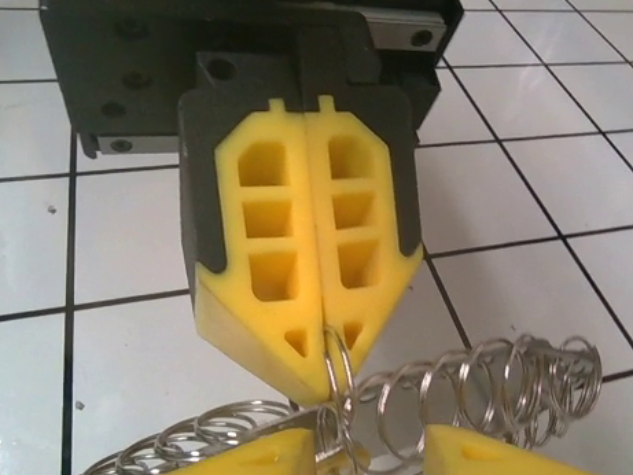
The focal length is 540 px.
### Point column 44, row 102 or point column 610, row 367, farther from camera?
point column 44, row 102

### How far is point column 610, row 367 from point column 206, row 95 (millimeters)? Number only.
274

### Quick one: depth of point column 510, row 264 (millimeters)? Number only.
333

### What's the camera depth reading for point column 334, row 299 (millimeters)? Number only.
117

